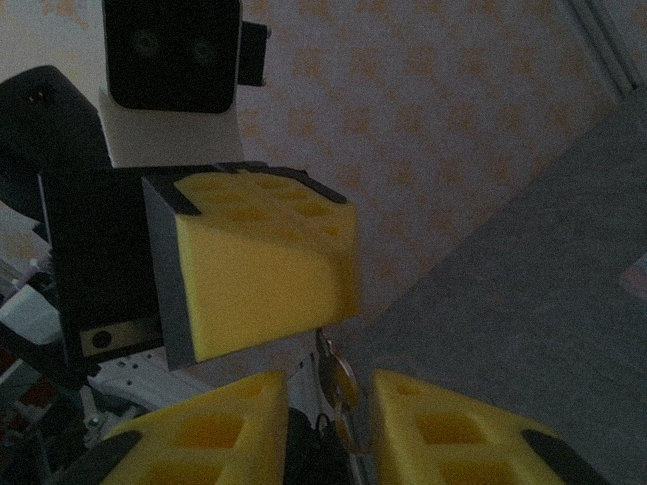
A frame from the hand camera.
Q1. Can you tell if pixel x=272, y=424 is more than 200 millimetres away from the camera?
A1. No

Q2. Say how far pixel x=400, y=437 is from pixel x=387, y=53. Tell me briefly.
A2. Roughly 688 millimetres in a straight line.

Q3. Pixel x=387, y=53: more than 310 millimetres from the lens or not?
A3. Yes

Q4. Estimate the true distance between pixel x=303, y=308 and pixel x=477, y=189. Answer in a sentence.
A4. That's roughly 732 millimetres.

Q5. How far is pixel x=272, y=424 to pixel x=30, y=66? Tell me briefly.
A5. Approximately 751 millimetres.

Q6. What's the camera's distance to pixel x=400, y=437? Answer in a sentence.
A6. Pixel x=400, y=437 sits about 64 millimetres away.

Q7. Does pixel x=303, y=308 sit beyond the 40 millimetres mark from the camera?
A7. Yes

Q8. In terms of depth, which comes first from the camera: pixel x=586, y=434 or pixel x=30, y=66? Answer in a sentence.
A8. It's pixel x=586, y=434.

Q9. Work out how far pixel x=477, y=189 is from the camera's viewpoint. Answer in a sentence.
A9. I'd estimate 746 millimetres.

